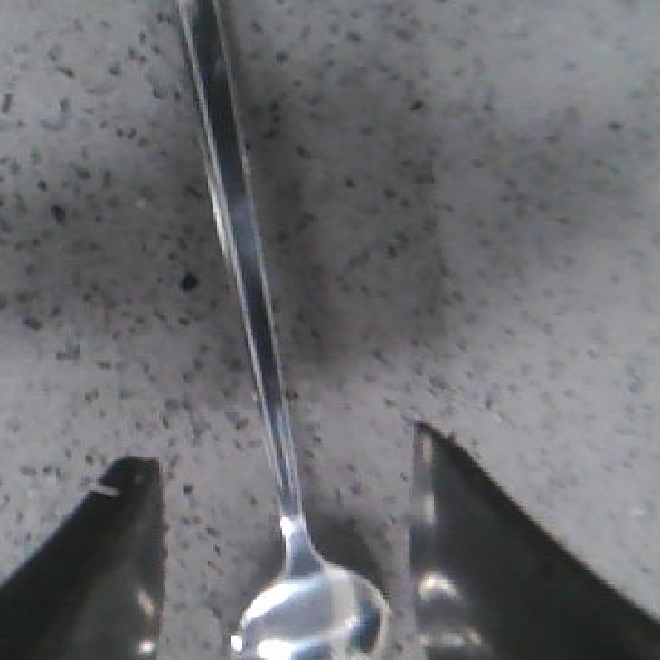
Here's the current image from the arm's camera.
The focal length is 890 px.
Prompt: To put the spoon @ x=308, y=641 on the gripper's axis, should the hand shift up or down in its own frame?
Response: down

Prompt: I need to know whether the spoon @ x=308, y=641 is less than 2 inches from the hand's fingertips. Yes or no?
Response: no

